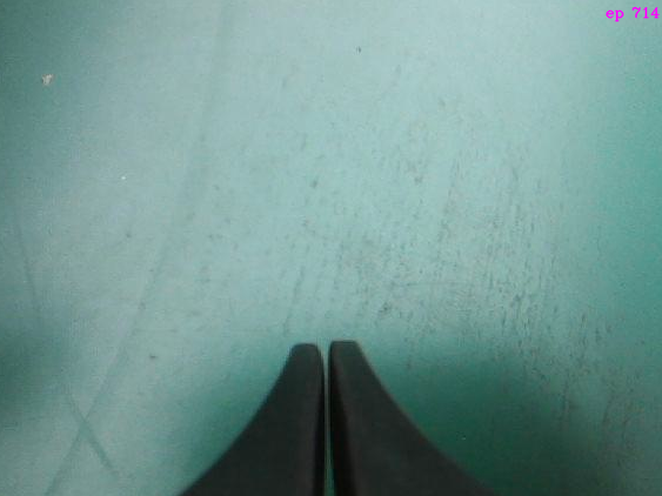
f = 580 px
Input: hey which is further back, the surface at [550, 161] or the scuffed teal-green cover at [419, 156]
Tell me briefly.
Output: the surface at [550, 161]
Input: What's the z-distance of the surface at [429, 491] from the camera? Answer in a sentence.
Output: The depth is 68 millimetres.
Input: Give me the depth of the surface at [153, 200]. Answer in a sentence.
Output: It's about 244 millimetres away.
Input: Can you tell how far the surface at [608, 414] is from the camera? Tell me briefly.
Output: About 427 millimetres.
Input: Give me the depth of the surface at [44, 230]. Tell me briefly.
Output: About 219 millimetres from the camera.
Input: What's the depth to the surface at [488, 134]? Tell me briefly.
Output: Approximately 377 millimetres.
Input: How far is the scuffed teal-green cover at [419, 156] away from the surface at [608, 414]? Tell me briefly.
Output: Somewhere around 243 millimetres.
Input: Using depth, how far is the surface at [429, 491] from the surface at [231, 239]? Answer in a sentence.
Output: They're about 206 millimetres apart.
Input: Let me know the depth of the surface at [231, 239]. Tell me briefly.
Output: About 264 millimetres from the camera.
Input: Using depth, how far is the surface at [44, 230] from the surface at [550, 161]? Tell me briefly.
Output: About 332 millimetres.
